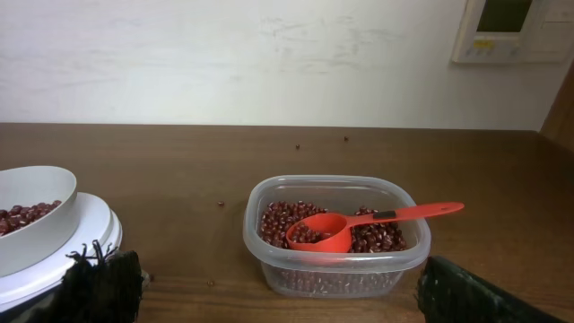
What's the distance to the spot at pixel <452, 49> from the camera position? 0.548 m
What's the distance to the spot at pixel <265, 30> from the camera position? 0.532 m
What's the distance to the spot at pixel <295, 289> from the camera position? 0.263 m
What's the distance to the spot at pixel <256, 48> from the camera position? 0.547 m
